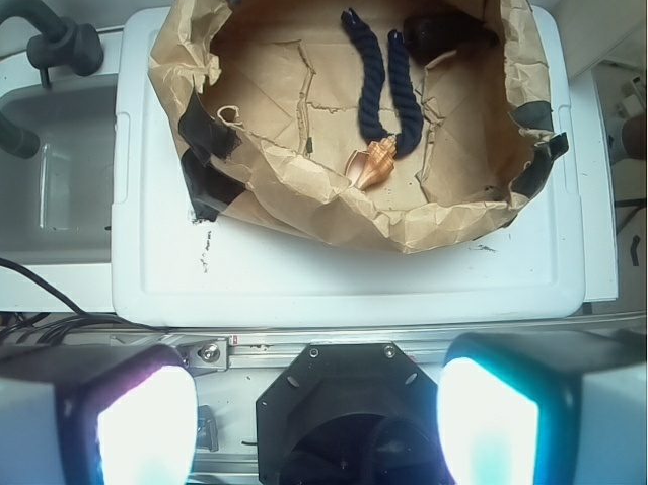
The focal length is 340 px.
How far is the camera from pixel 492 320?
0.933 feet

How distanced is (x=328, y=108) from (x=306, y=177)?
0.457 feet

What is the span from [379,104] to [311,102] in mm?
59

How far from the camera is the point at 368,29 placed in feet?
0.951

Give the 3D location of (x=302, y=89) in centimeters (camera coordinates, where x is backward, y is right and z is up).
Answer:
(-28.8, -1.8, 13.3)

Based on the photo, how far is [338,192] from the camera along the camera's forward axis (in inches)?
6.86

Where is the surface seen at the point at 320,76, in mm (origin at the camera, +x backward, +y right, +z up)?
(-289, -2, 145)

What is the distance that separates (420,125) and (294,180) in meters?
0.166

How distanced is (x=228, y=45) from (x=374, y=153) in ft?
0.532

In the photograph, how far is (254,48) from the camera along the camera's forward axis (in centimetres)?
28.8

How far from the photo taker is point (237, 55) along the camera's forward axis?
0.287m

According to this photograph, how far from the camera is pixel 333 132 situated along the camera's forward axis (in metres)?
0.285

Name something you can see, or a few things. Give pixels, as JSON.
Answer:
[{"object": "white tabletop", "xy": [344, 272]}]

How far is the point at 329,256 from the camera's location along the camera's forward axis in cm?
28.0

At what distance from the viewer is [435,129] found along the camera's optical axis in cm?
29.3
